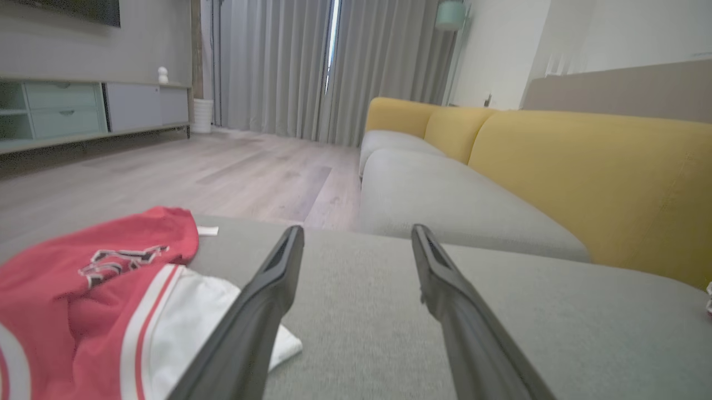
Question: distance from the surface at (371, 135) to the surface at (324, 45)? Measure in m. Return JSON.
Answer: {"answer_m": 1.75}

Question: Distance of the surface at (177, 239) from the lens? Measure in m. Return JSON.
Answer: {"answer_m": 0.34}

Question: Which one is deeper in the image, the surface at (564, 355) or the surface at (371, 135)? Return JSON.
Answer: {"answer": "surface at (371, 135)"}

